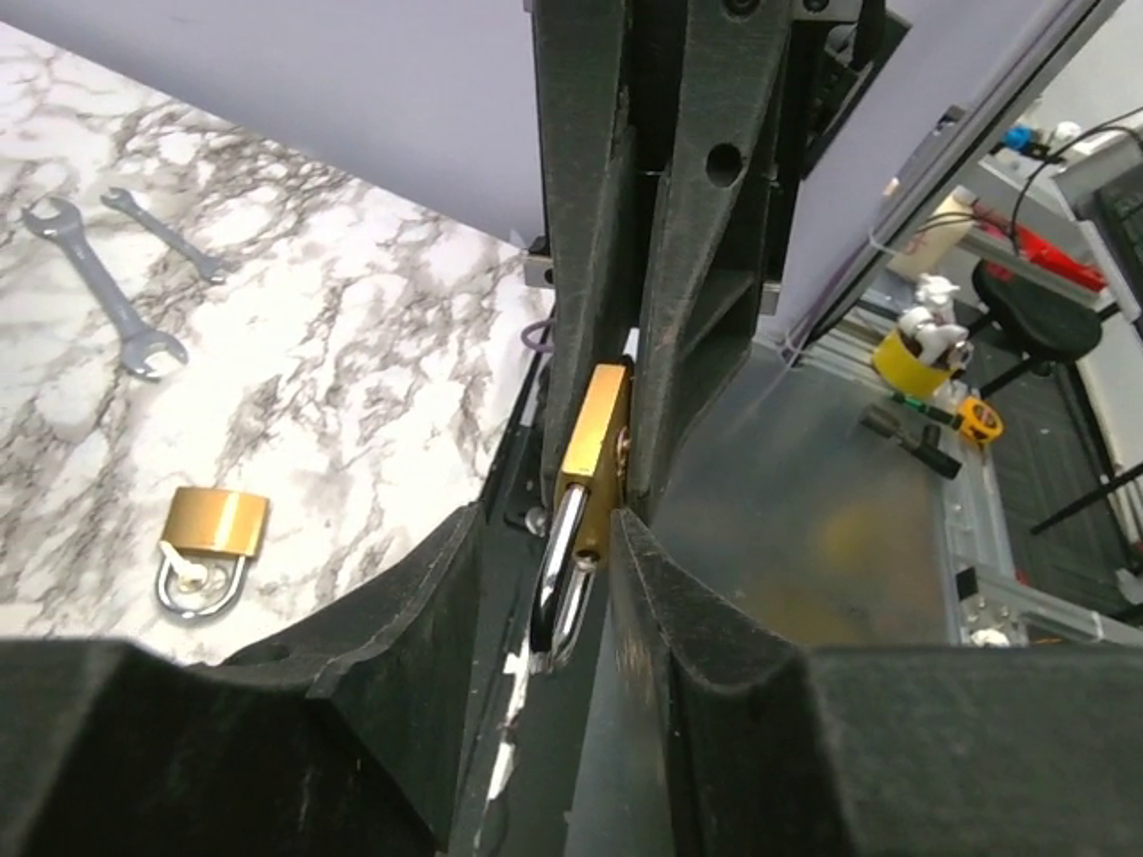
[request] What would you say the width of the brass padlock at (211,531) is?
[reply] 0.064 m wide.
[request] Figure out the length of the brass padlock at (211,531).
[reply] My estimate is 0.096 m.
[request] the depth at the brass padlock at (211,531)?
[reply] I'd estimate 0.513 m.
